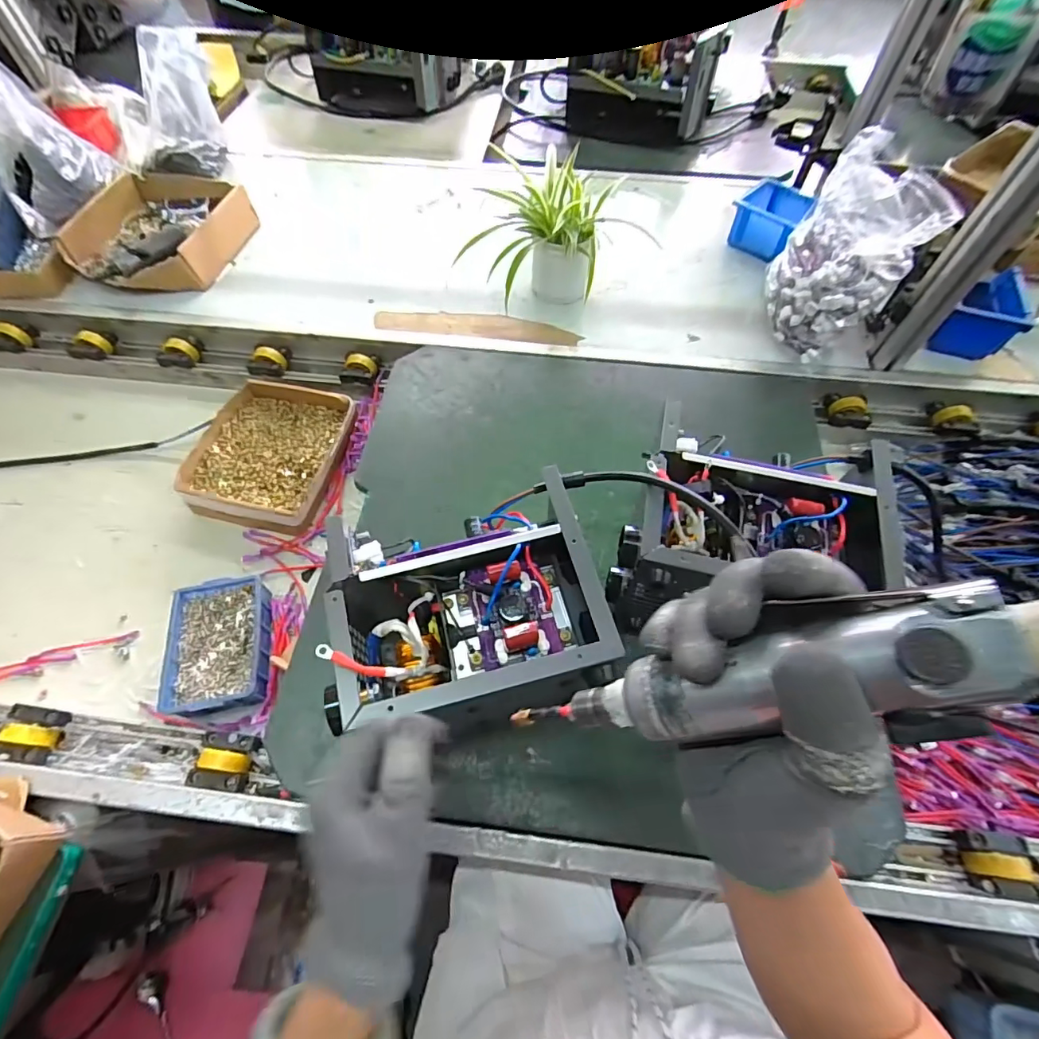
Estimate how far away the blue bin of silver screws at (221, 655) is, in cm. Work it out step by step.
Endpoints: (211, 581), (211, 714)
Real size ~ 15.6 cm
Size in pixels = 714 - 581 = 133 px
Focal length ~ 500 px
Depth = focal length * real size / size in pixels = 500 * 15.6 / 133 = 58.6 cm
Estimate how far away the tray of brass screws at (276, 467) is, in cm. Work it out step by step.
Endpoints: (202, 434), (338, 470)
Real size ~ 20.3 cm
Size in pixels = sqrt((338 - 202)**2 + (470 - 434)**2) = 141 px
Depth = focal length * real size / size in pixels = 500 * 20.3 / 141 = 72.0 cm
